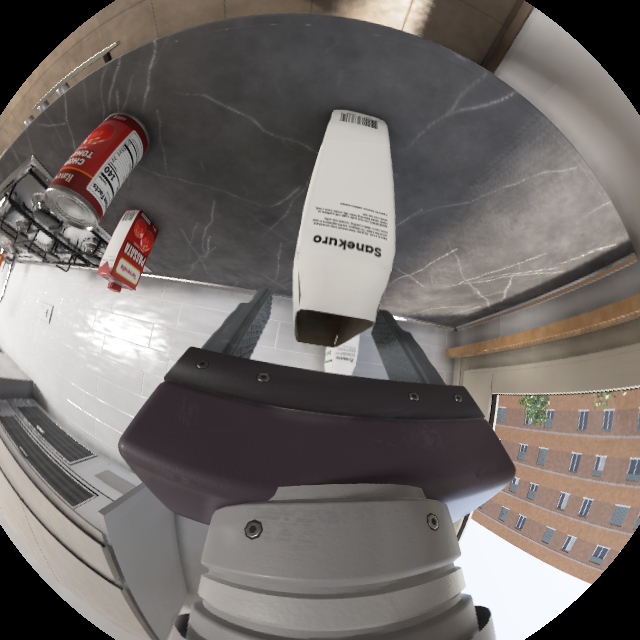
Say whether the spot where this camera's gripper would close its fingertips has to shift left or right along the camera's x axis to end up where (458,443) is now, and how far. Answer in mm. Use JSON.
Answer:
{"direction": "right", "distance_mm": 37}

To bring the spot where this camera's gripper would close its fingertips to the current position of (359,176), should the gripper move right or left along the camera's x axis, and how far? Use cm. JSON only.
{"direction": "right", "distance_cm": 1.8}

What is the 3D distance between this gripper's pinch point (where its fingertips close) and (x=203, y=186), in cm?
22.9

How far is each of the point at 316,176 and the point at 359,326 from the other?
8.6 cm

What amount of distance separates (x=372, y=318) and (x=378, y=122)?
0.160 metres

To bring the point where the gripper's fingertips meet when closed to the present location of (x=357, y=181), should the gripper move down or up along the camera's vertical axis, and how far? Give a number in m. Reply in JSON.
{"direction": "up", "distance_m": 0.068}

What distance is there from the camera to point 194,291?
59.9 cm

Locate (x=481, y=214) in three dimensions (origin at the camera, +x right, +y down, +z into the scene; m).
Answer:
(0.192, -0.126, 0.205)

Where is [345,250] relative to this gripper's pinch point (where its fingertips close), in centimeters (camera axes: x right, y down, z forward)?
(0.8, -2.4, -9.0)

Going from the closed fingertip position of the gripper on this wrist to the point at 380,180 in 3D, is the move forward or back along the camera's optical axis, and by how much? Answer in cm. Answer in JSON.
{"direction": "back", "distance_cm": 7.7}

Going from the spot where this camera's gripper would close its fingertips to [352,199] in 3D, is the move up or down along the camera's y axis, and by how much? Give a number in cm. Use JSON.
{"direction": "up", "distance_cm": 5.4}

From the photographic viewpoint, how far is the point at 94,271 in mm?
561

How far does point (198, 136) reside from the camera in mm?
155

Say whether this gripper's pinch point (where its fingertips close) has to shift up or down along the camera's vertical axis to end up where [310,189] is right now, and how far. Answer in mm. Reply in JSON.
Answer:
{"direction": "up", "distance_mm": 59}

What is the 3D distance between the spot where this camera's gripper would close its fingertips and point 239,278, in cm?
41.4

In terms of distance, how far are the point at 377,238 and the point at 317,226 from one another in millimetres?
28

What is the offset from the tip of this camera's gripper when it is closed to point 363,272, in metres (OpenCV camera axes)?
(0.015, -0.014, -0.091)

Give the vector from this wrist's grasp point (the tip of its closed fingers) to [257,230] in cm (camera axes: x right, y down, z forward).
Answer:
(-10.0, -13.3, 14.2)

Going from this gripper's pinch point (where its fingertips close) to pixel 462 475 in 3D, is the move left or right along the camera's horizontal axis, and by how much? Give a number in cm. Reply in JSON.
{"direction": "right", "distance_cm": 3.3}

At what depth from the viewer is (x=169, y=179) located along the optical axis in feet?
0.696
